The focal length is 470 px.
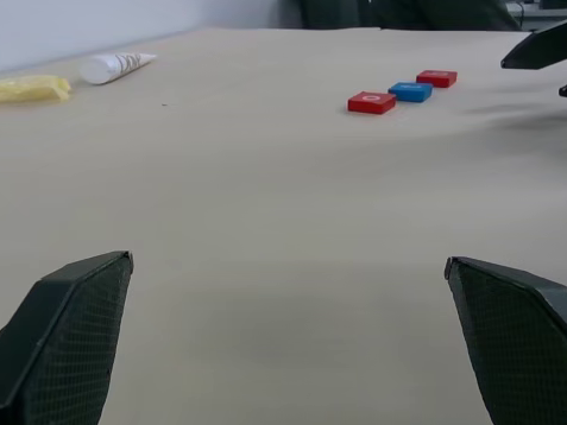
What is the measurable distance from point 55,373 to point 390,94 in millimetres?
376

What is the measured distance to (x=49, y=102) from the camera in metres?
0.476

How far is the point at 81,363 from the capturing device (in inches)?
2.75

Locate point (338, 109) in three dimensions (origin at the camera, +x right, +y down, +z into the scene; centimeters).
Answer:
(4.5, -8.5, 39.8)

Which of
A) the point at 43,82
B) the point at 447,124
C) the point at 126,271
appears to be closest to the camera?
the point at 126,271

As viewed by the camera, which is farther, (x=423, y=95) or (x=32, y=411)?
(x=423, y=95)

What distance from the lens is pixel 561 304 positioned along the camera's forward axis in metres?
0.072

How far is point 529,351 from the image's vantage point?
73 mm

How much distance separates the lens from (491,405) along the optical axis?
8.5 centimetres

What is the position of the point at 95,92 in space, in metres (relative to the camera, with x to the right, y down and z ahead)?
(-0.209, -0.134, 0.515)

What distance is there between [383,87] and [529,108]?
136 mm

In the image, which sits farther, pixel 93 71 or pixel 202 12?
pixel 202 12

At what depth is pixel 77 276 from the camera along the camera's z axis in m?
0.074

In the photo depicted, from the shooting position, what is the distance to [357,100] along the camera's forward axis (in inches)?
15.32

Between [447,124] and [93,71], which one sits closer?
[447,124]

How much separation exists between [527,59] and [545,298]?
37.7cm

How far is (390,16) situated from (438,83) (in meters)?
0.628

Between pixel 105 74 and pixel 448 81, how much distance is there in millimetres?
364

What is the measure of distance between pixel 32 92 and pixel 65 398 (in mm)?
507

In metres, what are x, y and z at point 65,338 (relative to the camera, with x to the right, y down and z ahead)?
(-0.032, 0.018, 0.065)

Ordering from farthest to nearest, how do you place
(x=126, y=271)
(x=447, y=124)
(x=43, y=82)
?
1. (x=43, y=82)
2. (x=447, y=124)
3. (x=126, y=271)

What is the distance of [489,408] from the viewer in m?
0.086

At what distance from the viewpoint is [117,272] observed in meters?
0.090
